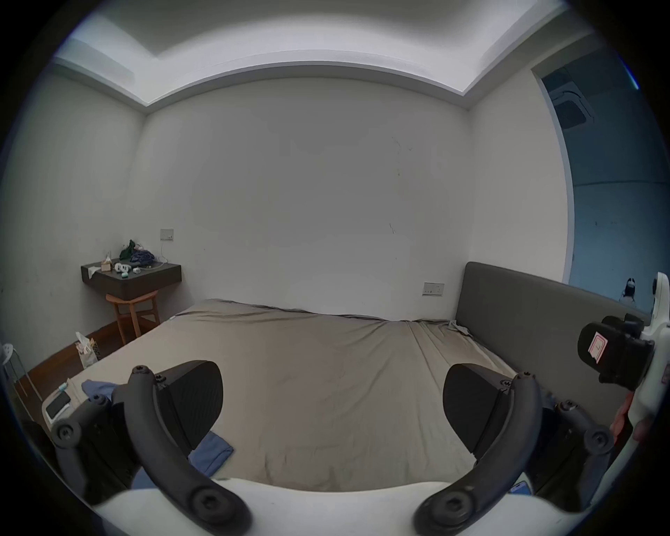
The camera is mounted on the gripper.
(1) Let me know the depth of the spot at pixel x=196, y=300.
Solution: 1.385 metres from the camera.
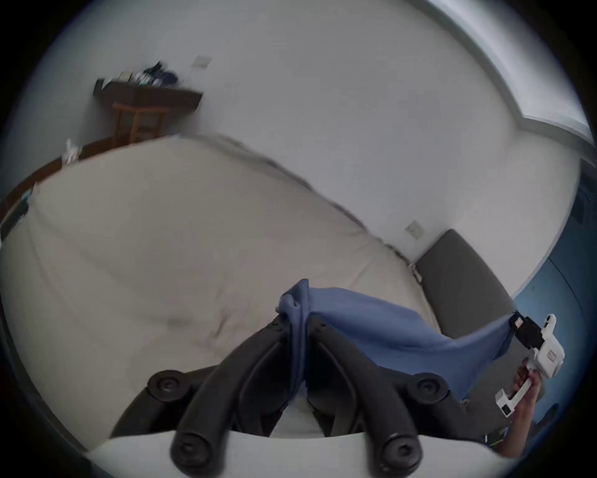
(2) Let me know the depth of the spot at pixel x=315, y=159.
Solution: 1.131 metres from the camera.
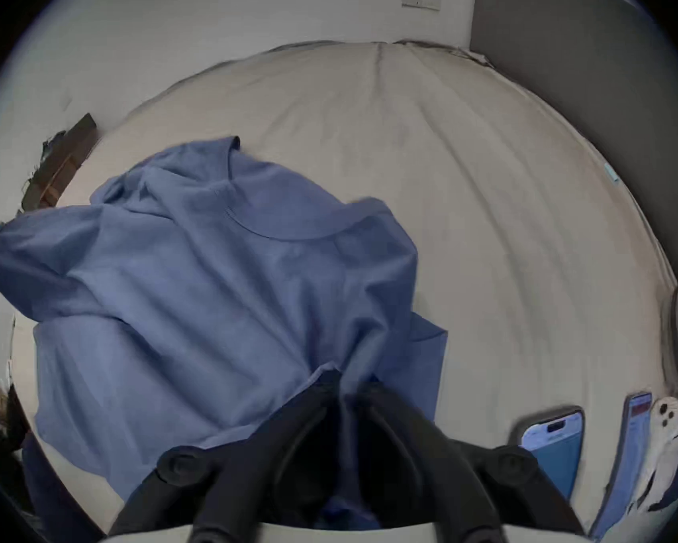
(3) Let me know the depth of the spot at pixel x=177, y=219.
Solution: 0.170 metres from the camera.
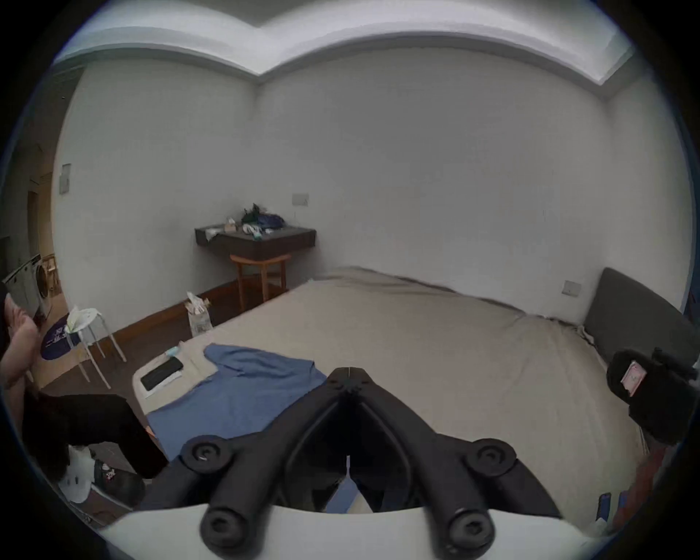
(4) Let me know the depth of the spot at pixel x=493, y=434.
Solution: 0.365 metres from the camera.
